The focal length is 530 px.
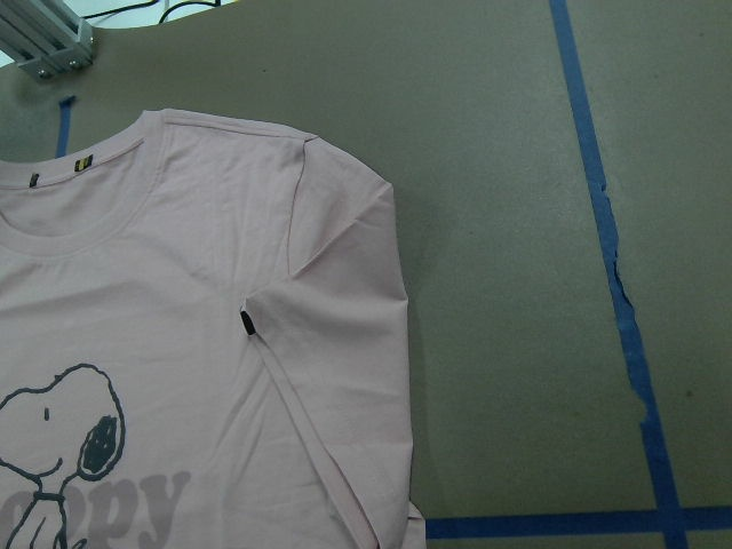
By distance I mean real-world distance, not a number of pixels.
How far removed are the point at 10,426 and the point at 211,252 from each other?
0.187m

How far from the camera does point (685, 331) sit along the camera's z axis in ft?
0.900

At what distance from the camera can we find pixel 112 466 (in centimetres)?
33.9

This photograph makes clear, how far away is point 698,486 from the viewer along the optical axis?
0.253 m

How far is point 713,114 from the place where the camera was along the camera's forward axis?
11.97 inches

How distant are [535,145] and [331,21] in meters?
0.190

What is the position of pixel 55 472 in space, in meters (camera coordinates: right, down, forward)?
(-0.206, 0.133, 0.349)

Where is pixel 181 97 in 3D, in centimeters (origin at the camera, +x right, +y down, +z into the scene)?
(-14.9, -14.0, 42.2)

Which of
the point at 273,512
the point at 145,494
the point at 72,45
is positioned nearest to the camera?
the point at 273,512

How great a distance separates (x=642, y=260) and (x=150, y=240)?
324 millimetres

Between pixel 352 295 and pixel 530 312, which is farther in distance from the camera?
pixel 352 295

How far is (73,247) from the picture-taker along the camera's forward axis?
40.4 centimetres

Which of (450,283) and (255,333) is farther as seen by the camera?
(255,333)

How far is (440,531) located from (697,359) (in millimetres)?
158

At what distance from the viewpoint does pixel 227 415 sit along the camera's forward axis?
328 mm

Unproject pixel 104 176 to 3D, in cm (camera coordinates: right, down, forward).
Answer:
(-20.7, -7.6, 41.7)

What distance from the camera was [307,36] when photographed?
1.332 feet

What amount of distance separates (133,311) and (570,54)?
13.42 inches

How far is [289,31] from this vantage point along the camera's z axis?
412 mm

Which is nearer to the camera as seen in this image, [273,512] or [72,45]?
[273,512]

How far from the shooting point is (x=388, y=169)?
1.157ft

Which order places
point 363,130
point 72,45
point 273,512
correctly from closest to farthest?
point 273,512
point 363,130
point 72,45

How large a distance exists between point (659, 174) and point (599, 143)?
38mm
